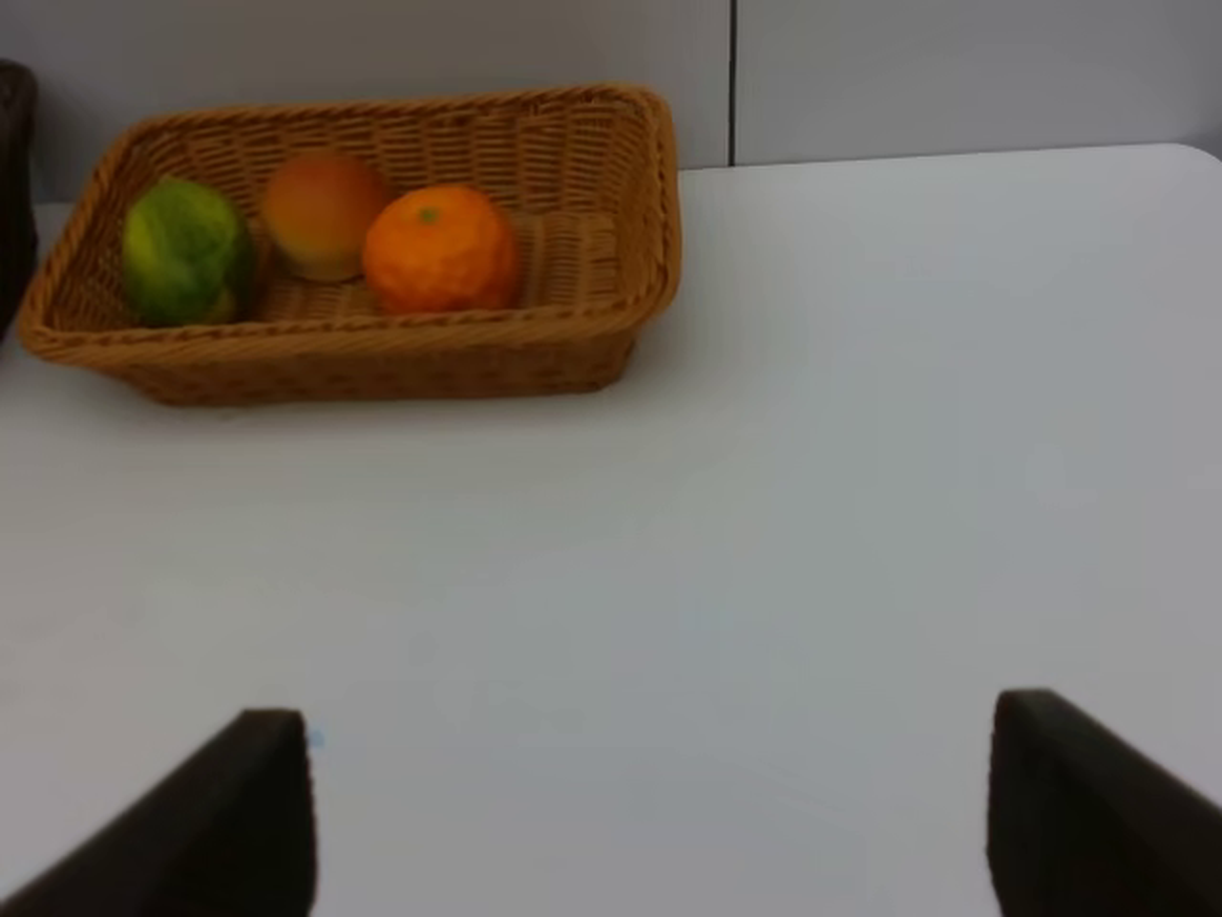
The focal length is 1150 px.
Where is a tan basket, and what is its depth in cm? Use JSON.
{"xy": [631, 289], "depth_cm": 54.0}
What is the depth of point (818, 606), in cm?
45.6
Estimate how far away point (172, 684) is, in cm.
45.4
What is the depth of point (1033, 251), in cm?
60.2
